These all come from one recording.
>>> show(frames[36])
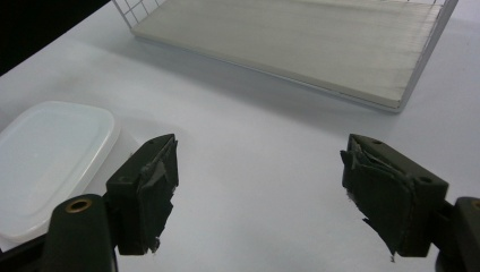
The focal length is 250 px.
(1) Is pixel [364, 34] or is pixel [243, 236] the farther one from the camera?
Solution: Pixel [364, 34]
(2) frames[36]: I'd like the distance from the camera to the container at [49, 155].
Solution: 19.8 cm
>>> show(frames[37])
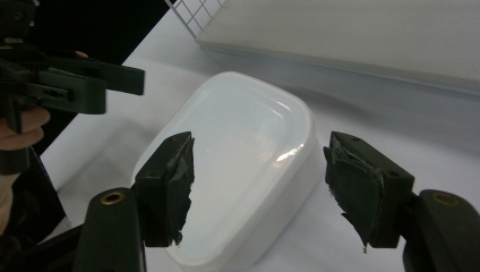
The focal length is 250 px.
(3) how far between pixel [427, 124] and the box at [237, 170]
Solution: 14.0 cm
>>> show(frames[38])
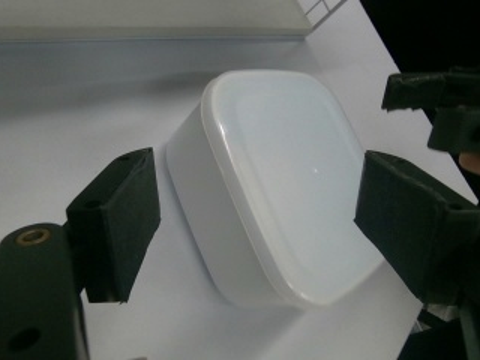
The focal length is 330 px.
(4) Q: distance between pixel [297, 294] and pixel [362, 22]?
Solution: 49.7 cm
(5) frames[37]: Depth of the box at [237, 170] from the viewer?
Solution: 15.1 cm
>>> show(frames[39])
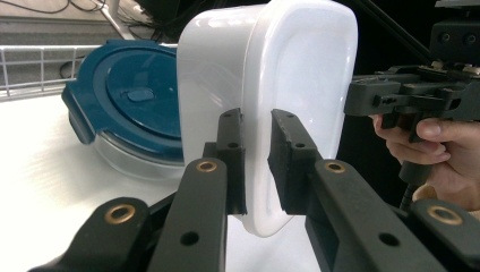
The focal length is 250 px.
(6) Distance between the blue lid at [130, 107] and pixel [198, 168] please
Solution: 14.3 cm
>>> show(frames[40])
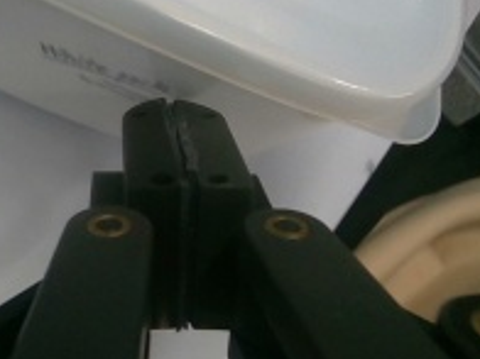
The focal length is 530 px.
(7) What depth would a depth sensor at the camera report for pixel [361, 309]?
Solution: 6.7 cm
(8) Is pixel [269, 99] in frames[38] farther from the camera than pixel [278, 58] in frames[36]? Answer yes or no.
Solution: No
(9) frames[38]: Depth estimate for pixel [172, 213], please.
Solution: 19.0 cm
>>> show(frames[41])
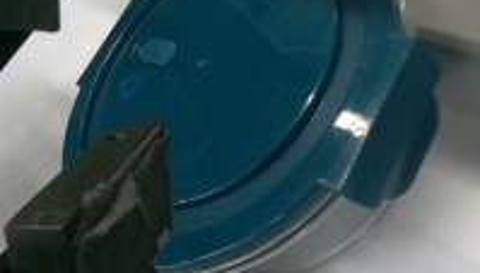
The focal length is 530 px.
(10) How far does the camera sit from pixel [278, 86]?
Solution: 16.9 cm
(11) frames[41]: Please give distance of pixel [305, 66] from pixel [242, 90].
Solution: 2.5 cm
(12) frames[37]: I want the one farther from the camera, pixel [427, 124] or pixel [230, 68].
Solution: Pixel [230, 68]
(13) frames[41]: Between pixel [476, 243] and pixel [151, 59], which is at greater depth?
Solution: Pixel [151, 59]
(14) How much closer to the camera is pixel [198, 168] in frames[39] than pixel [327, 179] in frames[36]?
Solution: 12.7 cm
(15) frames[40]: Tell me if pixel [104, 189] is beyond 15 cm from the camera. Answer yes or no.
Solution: No
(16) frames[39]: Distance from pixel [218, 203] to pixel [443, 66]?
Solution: 26.6 cm
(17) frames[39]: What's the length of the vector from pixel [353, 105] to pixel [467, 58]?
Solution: 11.4 cm
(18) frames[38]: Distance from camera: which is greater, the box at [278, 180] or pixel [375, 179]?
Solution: The box at [278, 180]
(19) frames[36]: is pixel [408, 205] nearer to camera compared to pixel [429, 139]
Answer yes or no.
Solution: Yes
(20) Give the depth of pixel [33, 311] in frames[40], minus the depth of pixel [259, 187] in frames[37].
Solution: -7.9 cm
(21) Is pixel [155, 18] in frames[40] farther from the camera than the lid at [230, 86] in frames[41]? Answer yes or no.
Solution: No
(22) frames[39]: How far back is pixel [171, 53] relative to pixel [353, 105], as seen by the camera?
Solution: 7.6 cm
